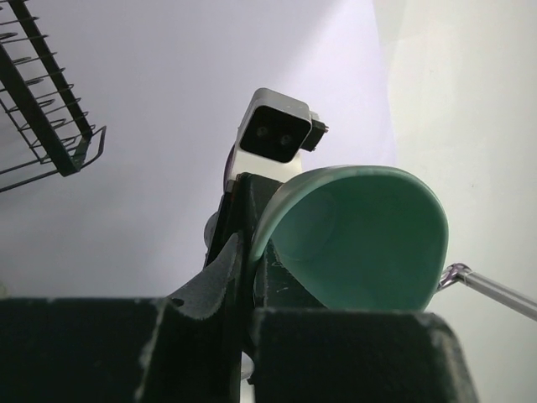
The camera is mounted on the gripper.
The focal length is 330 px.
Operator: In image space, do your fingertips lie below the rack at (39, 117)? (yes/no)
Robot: yes
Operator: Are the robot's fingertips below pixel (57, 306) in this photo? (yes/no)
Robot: no
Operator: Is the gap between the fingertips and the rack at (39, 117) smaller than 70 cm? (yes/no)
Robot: yes
